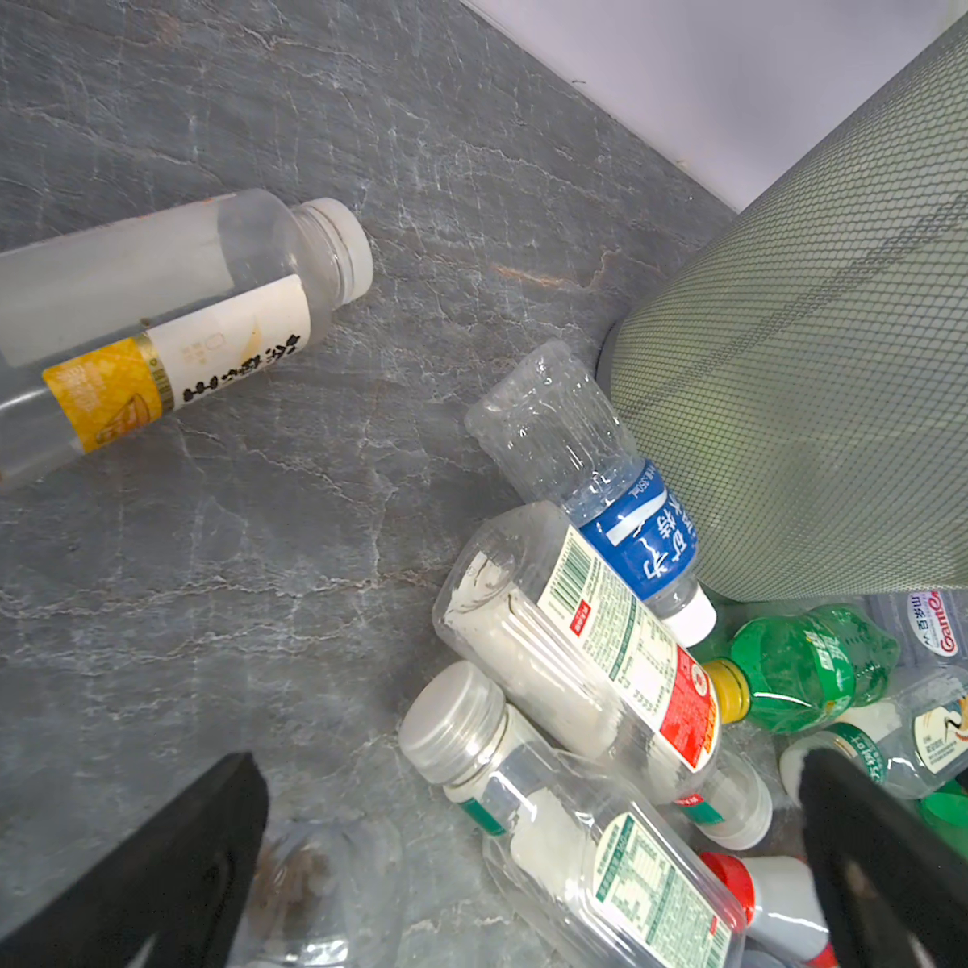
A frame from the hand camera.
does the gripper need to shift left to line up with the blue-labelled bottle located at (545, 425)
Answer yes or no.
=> No
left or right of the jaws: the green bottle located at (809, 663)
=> right
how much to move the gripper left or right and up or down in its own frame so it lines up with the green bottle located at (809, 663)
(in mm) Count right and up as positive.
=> (164, -138)
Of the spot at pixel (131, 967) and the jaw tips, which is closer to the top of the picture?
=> The jaw tips
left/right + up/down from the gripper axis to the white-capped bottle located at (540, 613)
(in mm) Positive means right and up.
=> (8, -44)
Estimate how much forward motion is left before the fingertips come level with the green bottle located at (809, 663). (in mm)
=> 167
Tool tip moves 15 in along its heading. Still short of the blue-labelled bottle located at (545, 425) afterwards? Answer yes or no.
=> No
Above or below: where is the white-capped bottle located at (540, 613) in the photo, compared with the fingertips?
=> Above
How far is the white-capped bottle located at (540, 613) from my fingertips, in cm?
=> 10.5
